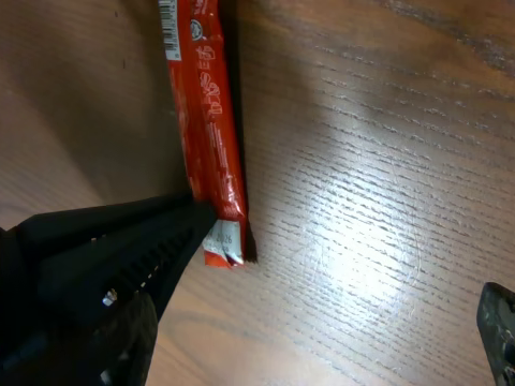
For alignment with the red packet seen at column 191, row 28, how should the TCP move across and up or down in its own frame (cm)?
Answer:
5.2 cm left; 7.3 cm up
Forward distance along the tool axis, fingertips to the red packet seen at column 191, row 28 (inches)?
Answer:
About 3.7 in
